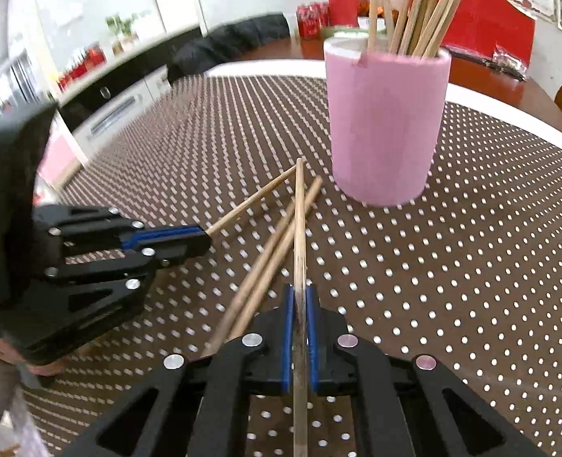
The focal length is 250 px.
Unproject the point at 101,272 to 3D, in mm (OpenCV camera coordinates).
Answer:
(-91, 22, 102)

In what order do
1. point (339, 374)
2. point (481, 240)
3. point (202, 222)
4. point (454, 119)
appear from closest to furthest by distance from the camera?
point (339, 374)
point (481, 240)
point (202, 222)
point (454, 119)

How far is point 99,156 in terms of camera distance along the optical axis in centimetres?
35.8

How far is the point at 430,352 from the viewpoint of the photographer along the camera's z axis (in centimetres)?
11.1

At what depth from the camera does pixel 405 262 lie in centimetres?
14.9

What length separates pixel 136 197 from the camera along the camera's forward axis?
24.9 cm

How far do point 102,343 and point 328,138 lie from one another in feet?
0.93

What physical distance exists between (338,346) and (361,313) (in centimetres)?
6.9

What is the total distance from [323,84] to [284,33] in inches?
23.00

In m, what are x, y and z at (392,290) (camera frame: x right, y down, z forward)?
(0.068, 0.038, 0.140)

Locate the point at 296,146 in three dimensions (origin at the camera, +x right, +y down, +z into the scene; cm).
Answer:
(1.5, -8.1, 24.1)

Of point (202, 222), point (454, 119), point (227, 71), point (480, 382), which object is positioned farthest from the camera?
point (227, 71)

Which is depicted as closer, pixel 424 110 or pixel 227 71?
pixel 424 110

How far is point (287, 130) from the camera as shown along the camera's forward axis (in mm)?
262

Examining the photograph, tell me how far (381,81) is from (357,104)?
0.88 inches

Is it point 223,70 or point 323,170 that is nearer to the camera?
point 323,170

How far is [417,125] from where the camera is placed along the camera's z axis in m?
0.13

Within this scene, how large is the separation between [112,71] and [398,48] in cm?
119.9

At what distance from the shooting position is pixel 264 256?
17.0 centimetres

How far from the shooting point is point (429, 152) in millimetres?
148

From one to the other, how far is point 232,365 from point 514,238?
21.0 cm

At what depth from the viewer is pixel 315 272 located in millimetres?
159

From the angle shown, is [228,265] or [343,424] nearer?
[343,424]
